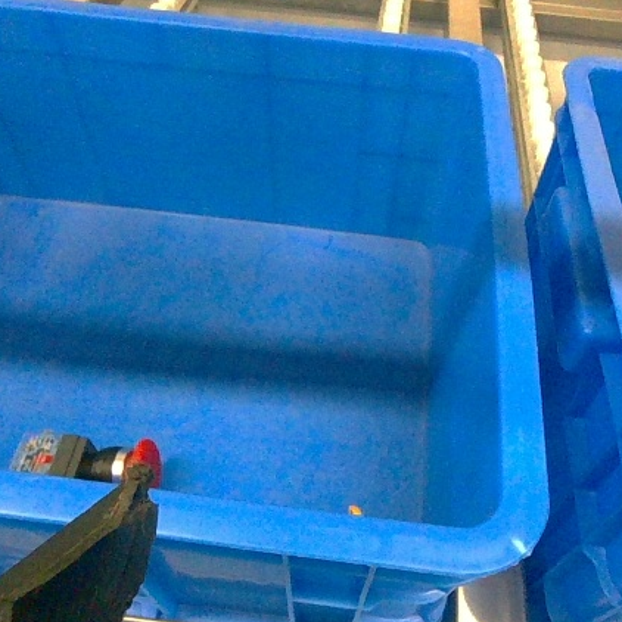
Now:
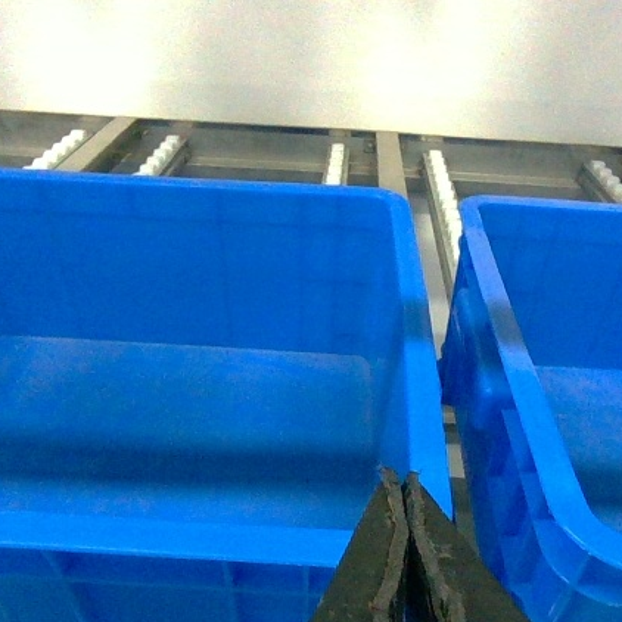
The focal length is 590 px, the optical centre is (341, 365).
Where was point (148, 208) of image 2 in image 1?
[182, 56]
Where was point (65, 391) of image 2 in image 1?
[96, 267]
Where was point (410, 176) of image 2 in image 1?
[485, 5]
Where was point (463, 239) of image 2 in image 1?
[565, 116]
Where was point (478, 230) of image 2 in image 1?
[588, 109]
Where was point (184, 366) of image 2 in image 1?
[224, 244]
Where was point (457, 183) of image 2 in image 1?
[540, 17]
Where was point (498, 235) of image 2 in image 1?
[608, 111]
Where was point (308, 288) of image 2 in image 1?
[368, 162]
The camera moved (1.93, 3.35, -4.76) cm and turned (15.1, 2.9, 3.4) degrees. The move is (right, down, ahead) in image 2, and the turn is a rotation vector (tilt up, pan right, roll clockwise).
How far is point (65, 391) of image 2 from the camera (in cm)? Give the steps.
Same point in image 1: (96, 267)
Lens distortion: small
With the camera's turn undone = (96, 267) rotated by (-15.1, -2.9, -3.4) degrees = (61, 439)
Shift in y = 439 - 391 = 48 px
Pixels from centre = 439 - 365 = 74 px
Depth = (focal length * move down - pixels from centre * move ahead) / shift = (590 * 3.35 - 74 * (-4.76)) / 48 = (1976.5 - (-352.24)) / 48 = 2328.74 / 48 = 48.5 cm
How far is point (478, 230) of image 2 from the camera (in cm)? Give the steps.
Same point in image 1: (588, 109)
Lens distortion: small
With the camera's turn undone = (588, 109) rotated by (-15.1, -2.9, -3.4) degrees = (527, 269)
Shift in x = 527 - 478 = 49 px
Pixels from centre = 527 - 341 = 186 px
Depth = (focal length * move right - pixels from centre * move ahead) / shift = (590 * 1.93 - 186 * (-4.76)) / 49 = (1138.7 - (-885.36)) / 49 = 2024.06 / 49 = 41.3 cm
